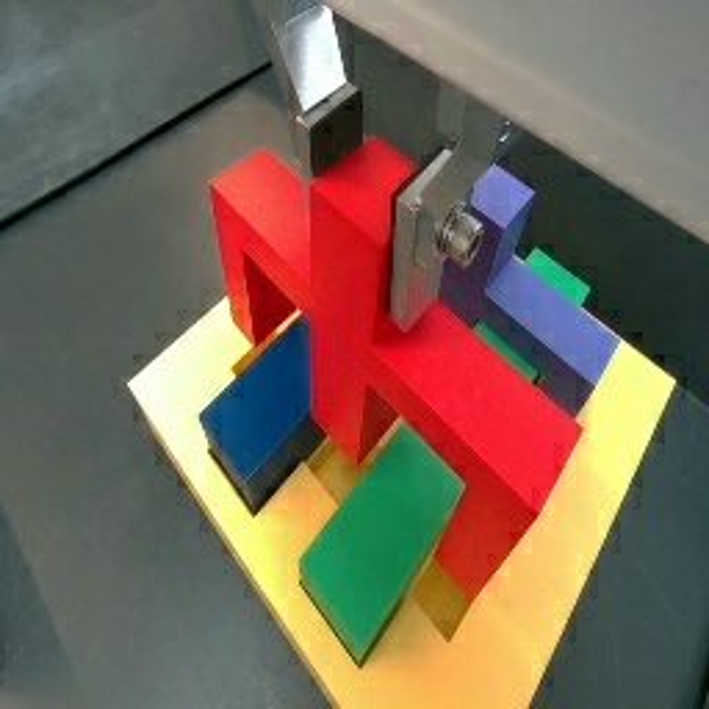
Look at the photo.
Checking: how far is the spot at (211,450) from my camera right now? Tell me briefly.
Maybe 230mm.
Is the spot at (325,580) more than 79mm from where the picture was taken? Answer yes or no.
Yes
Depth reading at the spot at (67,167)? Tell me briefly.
Roughly 394mm from the viewpoint.
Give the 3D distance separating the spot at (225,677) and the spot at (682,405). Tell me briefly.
I get 336mm.
